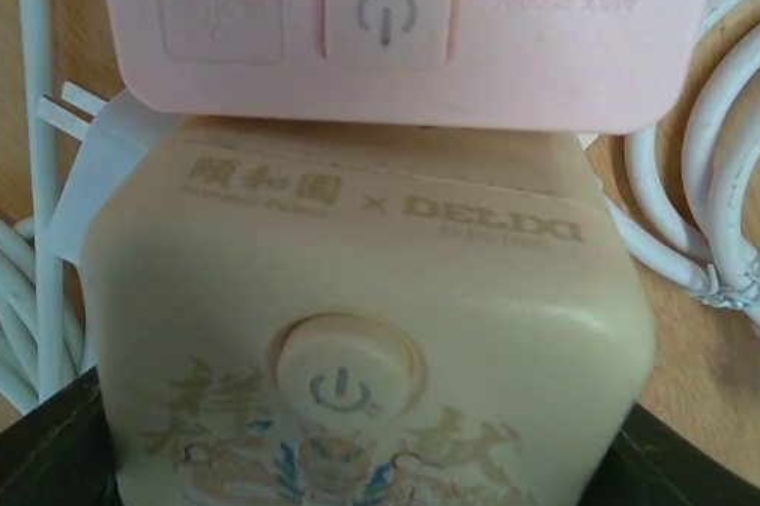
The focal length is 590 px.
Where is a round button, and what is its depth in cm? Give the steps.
Pixel: (346, 368)
Edges: (277, 372), (413, 372)
Apparent size = 413 - 277 = 136 px
True size ≈ 1.3 cm
Depth = focal length · true size / apparent size = 590 · 1.3 / 136 = 5.6 cm
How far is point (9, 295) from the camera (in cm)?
17.7
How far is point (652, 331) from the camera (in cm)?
5.5
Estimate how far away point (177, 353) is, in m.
0.060
